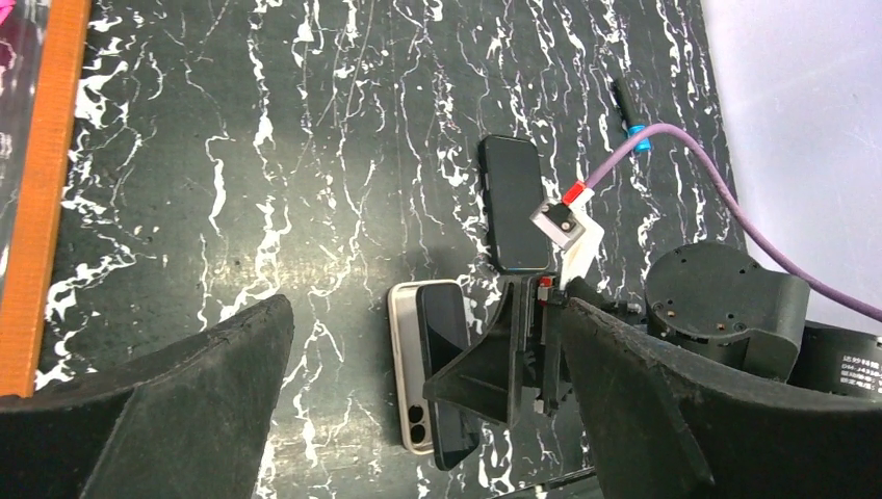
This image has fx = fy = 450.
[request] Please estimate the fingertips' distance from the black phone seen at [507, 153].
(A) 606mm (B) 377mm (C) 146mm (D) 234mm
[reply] (B)
